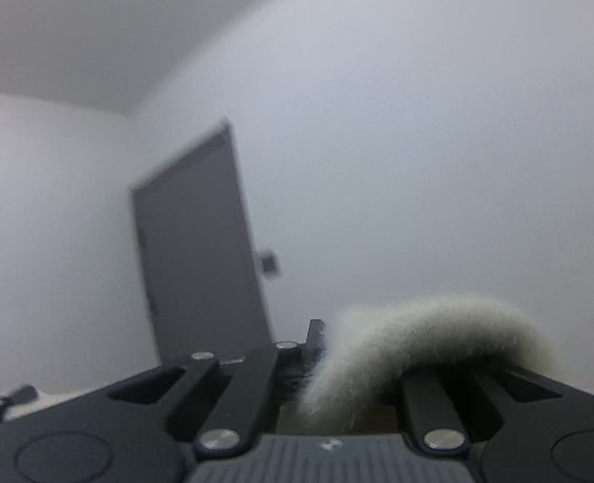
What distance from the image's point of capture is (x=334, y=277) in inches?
56.78

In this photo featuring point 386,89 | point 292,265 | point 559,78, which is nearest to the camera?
point 559,78

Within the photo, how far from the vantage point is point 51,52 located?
1559 mm

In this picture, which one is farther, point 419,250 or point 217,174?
point 217,174

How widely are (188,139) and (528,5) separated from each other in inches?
66.71

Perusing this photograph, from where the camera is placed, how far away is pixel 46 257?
1.806 m

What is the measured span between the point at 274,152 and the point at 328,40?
0.524m

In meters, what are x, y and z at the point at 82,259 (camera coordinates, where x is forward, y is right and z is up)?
(1.978, -1.245, -0.103)

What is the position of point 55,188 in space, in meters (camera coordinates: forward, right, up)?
(1.919, -1.426, 0.301)

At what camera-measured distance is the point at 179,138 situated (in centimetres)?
199.5

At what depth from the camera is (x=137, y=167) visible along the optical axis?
7.445ft

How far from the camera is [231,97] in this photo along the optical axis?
1.739 metres

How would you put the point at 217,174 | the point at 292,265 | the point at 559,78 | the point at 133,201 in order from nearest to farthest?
the point at 559,78 < the point at 292,265 < the point at 217,174 < the point at 133,201

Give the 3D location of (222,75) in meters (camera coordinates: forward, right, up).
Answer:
(1.779, -0.386, 0.824)

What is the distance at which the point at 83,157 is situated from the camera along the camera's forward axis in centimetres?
210.2

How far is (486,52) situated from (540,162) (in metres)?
0.412

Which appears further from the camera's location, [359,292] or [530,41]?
[359,292]

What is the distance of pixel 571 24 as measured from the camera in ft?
2.810

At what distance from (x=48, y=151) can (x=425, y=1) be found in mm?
2124

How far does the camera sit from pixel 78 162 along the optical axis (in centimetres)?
206.8

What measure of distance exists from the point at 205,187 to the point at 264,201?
400mm

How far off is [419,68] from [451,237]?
1.965 feet

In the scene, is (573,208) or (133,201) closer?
(573,208)
